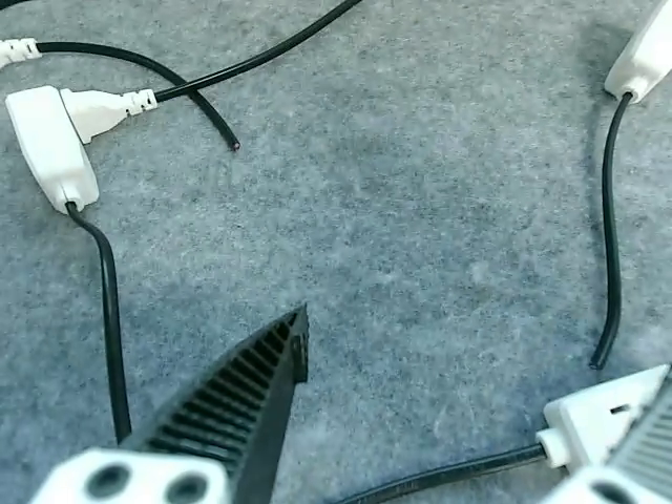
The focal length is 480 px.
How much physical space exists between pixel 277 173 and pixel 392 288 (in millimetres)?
95

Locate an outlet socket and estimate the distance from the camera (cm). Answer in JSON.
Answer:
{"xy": [600, 420], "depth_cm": 17.4}

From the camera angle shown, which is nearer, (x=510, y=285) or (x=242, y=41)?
(x=510, y=285)

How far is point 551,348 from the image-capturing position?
0.214 m

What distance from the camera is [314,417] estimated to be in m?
0.217

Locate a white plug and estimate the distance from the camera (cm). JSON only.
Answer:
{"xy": [110, 102], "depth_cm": 29.1}

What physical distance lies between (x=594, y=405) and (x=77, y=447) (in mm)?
222

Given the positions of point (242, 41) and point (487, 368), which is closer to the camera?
point (487, 368)

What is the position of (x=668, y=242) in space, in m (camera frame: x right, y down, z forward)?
(0.168, -0.002, 0.234)

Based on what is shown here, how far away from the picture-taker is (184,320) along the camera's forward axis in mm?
245

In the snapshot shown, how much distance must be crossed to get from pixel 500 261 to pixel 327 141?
0.118m

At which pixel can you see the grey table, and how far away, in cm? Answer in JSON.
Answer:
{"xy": [420, 231], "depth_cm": 24.8}

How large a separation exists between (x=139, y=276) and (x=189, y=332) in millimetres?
46

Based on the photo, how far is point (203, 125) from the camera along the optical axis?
11.75 inches

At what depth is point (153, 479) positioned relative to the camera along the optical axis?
0.250ft

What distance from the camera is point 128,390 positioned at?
0.234 m

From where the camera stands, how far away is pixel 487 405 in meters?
0.207

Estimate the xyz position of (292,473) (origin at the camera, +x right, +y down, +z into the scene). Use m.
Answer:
(-0.014, 0.099, 0.209)

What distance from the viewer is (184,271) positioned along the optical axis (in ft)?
0.844
